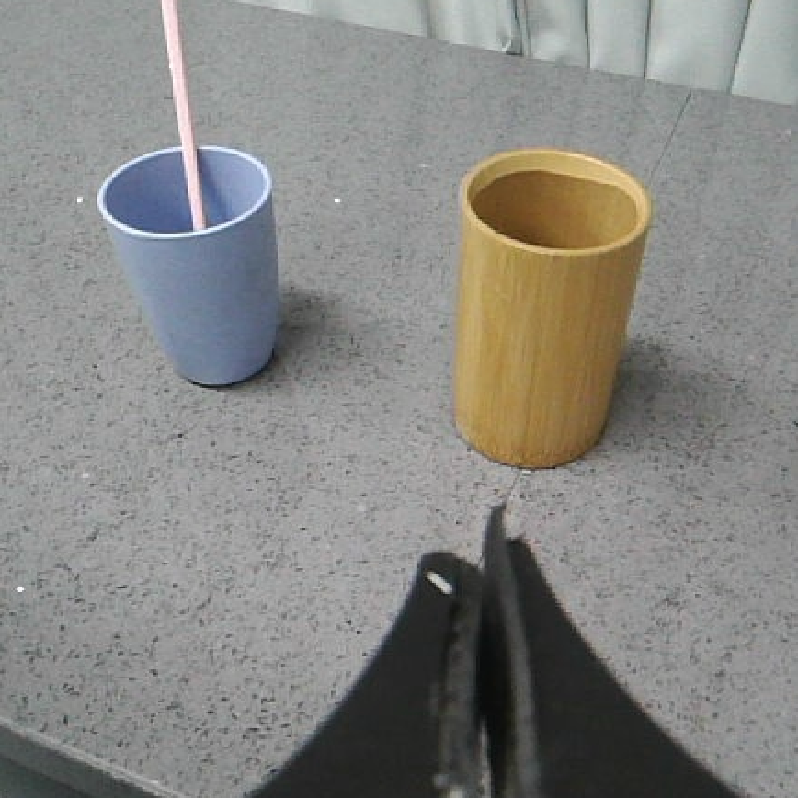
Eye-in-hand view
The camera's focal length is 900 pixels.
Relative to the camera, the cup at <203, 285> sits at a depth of 17 in.
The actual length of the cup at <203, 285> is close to 5 in.
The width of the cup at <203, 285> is 3 in.
